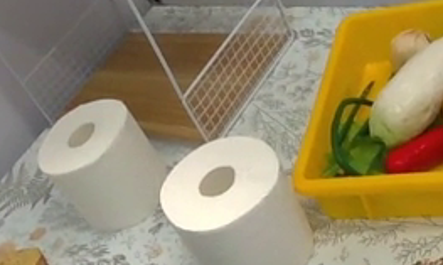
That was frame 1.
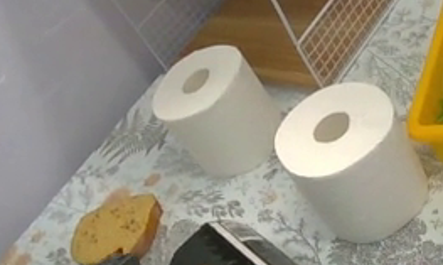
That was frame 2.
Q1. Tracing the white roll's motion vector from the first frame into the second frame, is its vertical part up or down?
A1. Up.

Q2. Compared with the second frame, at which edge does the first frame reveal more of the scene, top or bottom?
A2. Top.

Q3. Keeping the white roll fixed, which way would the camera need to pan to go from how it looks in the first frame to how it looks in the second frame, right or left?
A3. Left.

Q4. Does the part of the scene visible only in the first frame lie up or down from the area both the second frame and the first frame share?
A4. Up.

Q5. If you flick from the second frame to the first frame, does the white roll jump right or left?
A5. Left.

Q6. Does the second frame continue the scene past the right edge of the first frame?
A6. No.

